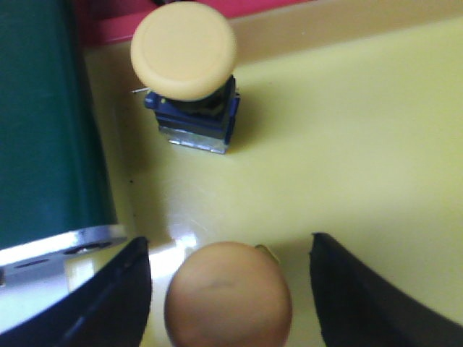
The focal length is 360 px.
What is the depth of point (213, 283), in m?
0.11
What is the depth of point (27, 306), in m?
0.18
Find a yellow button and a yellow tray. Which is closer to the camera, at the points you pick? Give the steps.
Yellow button: pixel (184, 43), depth ≈ 12.9 cm
Yellow tray: pixel (346, 148), depth ≈ 20.0 cm
Compare the depths: 12.9 < 20.0
Closer to the camera: yellow button
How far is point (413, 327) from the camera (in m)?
0.07
